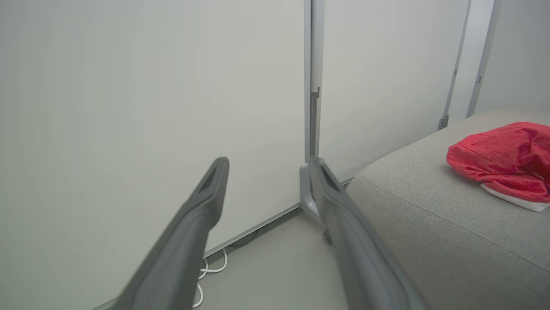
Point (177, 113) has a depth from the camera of 48.3 cm.
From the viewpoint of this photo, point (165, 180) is 51.1 cm away.
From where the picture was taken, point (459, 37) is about 116.7 cm away.
